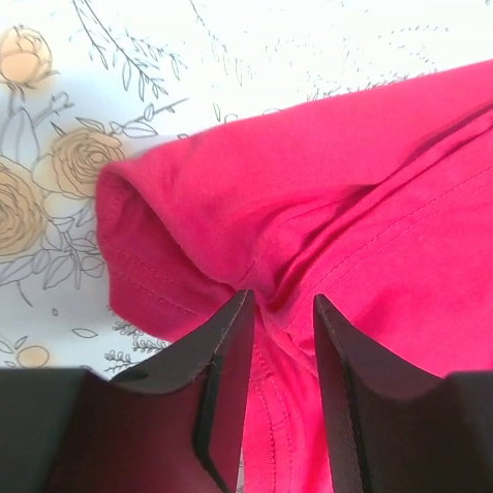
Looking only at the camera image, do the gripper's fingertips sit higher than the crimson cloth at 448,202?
No
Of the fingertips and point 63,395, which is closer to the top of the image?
The fingertips
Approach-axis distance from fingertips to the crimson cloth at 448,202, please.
4.5 cm
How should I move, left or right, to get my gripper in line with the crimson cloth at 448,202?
Right
